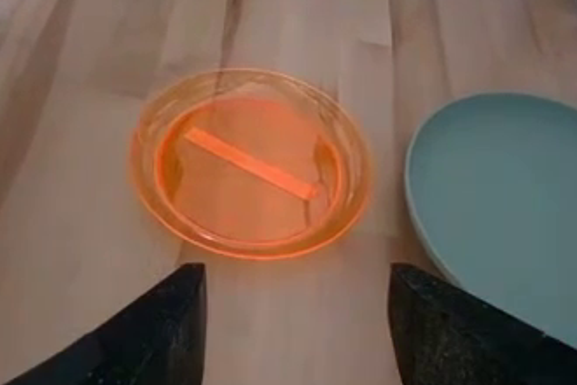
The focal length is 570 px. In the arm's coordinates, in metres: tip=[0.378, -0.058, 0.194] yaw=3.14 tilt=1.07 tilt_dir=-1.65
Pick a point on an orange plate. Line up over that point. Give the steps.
Orange plate: at (252, 163)
Going straight down, the gripper lands: below the image
Error right in the image ≈ 0.012 m
Error up in the image ≈ 0.215 m
Image right, in the arm's axes = (cos(yaw), sin(yaw)) = (cos(3.14), sin(3.14)) = (-1.000, 0.002)
Image up, in the arm's axes = (-sin(yaw), cos(yaw)) = (-0.002, -1.000)
Move = error right × image right + error up × image up = 0.012 × (-1.000, 0.002) + 0.215 × (-0.002, -1.000) = (-0.012, -0.215) m
New position = tip + move = (0.378, -0.058) + (-0.012, -0.215) = (0.366, -0.273) m
Distance to move = √((-0.012)² + (-0.215)²) = 0.215 m
Lined up to begin with (within 0.02 m)? 0.215 ≥ 0.02, so no
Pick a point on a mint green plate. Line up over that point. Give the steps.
Mint green plate: at (562, 217)
Going straight down, the gripper lands: below the image
Error right in the image ≈ 0.228 m
Error up in the image ≈ 0.187 m
Image right, in the arm's axes = (cos(yaw), sin(yaw)) = (cos(3.14), sin(3.14)) = (-1.000, 0.002)
Image up, in the arm's axes = (-sin(yaw), cos(yaw)) = (-0.002, -1.000)
Move = error right × image right + error up × image up = 0.228 × (-1.000, 0.002) + 0.187 × (-0.002, -1.000) = (-0.228, -0.187) m
New position = tip + move = (0.378, -0.058) + (-0.228, -0.187) = (0.150, -0.245) m
Distance to move = √((-0.228)² + (-0.187)²) = 0.295 m
Lined up to begin with (within 0.02 m)? 0.295 ≥ 0.02, so no
